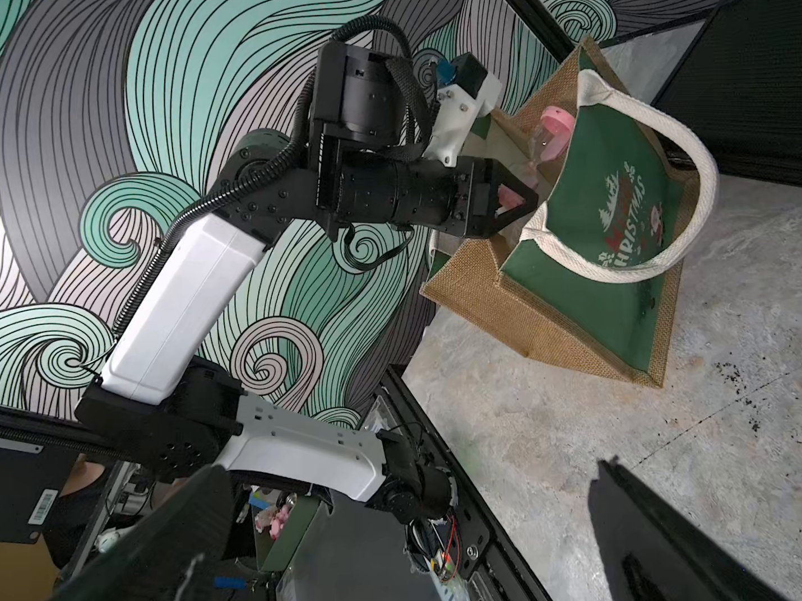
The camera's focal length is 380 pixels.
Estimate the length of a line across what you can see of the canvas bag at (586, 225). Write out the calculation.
True span ≈ 31.9 cm
Opposite edges: (533, 358), (637, 102)
Span in the image = √((637 − 533)² + (358 − 102)²) = 276 px
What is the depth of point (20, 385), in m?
0.594
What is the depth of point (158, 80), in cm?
54.8
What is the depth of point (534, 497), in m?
0.463
